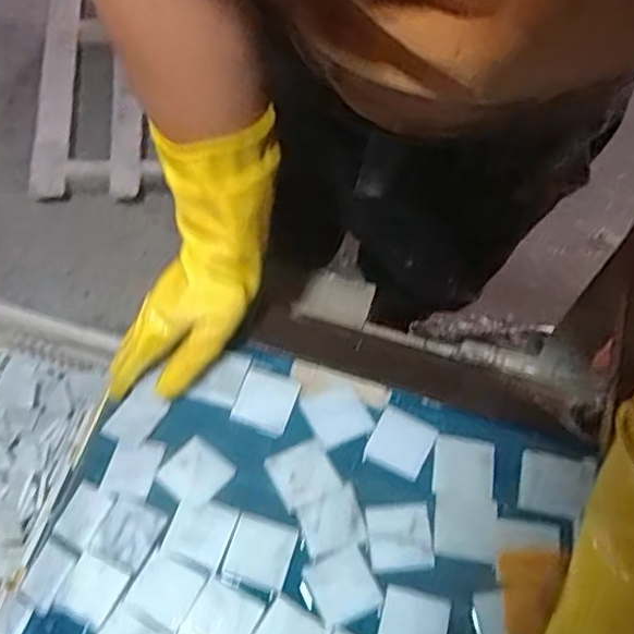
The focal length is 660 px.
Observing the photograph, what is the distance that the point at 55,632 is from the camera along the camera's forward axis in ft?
1.531

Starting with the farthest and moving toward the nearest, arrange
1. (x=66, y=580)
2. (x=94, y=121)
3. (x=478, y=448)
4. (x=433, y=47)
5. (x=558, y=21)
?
(x=94, y=121), (x=478, y=448), (x=66, y=580), (x=433, y=47), (x=558, y=21)

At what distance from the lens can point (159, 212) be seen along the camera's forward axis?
1.482m

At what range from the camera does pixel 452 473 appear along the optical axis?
20.85 inches

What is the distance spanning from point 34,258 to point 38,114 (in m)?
0.357

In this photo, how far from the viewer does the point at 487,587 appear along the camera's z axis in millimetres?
486

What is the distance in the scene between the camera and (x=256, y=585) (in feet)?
1.562

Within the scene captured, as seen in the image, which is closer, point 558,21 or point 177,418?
point 558,21

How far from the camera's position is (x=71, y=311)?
54.21 inches

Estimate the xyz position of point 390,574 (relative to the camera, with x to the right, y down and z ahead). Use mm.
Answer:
(56, 196, 488)

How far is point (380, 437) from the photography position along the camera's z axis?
0.544 metres

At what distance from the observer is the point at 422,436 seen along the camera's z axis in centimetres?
54.7

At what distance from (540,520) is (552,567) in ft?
0.123

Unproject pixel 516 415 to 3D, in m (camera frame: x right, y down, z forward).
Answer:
(0.169, 0.085, 0.570)

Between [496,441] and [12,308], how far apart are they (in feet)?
2.140

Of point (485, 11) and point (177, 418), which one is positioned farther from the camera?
point (177, 418)

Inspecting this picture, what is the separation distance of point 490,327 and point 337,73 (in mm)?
975

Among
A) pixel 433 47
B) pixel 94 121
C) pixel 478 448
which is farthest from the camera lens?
pixel 94 121

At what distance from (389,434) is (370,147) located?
10.20 inches

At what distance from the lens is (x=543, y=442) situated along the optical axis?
0.550 meters

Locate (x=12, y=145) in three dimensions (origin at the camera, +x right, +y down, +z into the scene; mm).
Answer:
(-688, -383, 1502)

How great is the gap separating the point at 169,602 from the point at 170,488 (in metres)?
0.088

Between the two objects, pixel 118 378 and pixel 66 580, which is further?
pixel 118 378
